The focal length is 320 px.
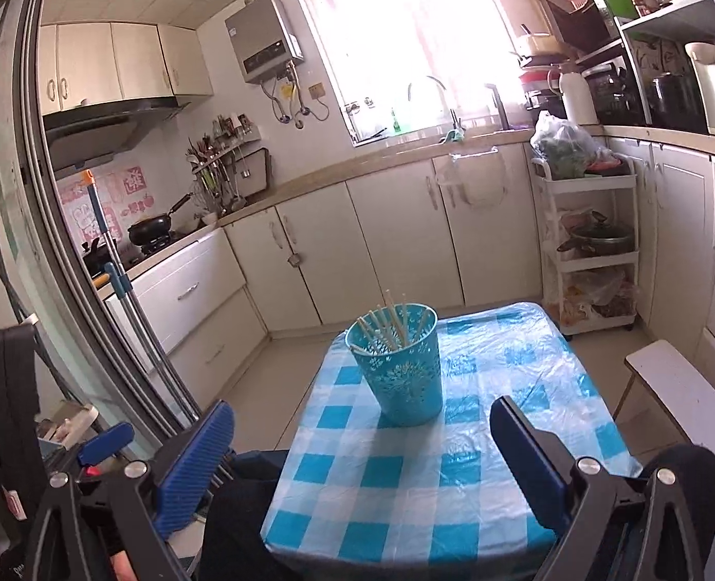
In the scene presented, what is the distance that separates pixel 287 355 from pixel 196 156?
142.8cm

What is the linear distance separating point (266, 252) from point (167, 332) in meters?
0.624

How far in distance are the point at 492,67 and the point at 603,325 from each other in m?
1.419

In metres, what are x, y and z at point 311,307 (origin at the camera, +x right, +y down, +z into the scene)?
(-0.235, 0.087, 1.612)

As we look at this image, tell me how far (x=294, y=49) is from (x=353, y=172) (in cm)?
96.0

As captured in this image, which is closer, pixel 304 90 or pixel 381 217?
pixel 381 217

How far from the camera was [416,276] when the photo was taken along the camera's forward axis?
1.372m

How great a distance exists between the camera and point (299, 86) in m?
1.566

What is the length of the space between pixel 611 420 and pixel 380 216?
1.132 m

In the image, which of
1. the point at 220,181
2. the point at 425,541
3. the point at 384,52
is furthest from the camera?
the point at 220,181

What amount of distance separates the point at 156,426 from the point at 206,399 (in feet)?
3.007

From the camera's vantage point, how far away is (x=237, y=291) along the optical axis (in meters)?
1.587

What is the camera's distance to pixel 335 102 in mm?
1587

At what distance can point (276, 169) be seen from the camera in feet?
6.038

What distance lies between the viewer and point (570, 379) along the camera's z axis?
401 mm

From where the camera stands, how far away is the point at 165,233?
142.2 centimetres

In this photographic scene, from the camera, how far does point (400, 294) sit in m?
1.436

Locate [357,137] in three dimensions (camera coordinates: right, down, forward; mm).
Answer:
(-3, -890, 1687)

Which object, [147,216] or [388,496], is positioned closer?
[388,496]

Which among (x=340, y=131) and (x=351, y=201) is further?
(x=340, y=131)

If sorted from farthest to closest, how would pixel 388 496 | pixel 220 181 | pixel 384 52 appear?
pixel 220 181 → pixel 384 52 → pixel 388 496

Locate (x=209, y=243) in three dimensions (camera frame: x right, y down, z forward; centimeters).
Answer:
(-71.6, -23.5, 141.1)

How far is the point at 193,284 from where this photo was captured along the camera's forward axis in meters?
1.284
